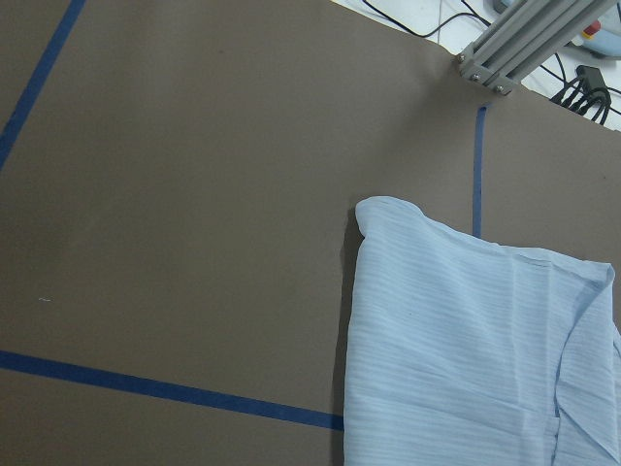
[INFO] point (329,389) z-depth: 0.339 metres
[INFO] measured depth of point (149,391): 0.296 metres
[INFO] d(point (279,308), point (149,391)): 0.107 metres
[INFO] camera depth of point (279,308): 0.346 metres
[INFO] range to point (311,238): 0.374 metres
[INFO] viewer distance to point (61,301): 0.296 metres
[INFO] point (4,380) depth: 0.271 metres
